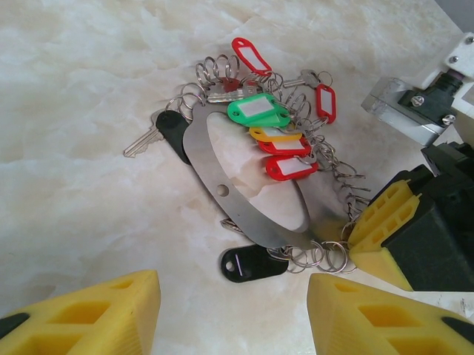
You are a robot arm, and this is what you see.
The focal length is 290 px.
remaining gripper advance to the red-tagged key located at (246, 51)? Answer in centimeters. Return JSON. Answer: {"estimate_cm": 22.0}
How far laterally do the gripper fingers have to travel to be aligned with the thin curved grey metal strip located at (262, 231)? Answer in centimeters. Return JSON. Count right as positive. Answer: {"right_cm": 2.0}
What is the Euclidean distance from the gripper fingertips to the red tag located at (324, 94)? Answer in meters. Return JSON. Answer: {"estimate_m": 0.255}
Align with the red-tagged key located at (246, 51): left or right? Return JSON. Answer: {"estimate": "right"}
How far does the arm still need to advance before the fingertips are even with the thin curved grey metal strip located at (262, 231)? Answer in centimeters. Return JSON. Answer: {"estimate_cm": 10.0}
